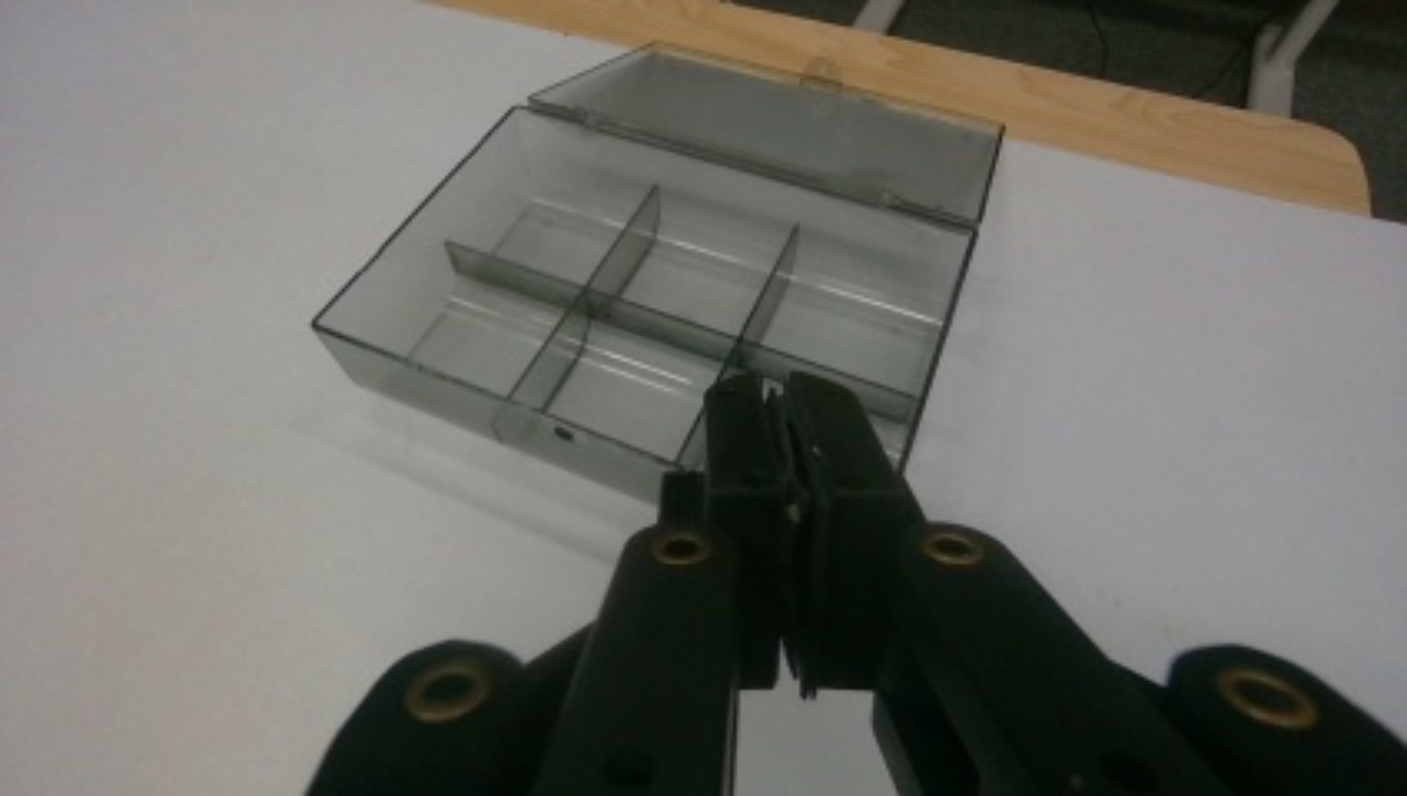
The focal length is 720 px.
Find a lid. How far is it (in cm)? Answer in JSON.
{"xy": [867, 147], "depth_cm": 32.2}
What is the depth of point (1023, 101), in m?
0.387
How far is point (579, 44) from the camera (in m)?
0.386
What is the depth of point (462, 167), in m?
0.264
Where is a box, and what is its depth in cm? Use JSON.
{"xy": [701, 223], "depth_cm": 29.0}
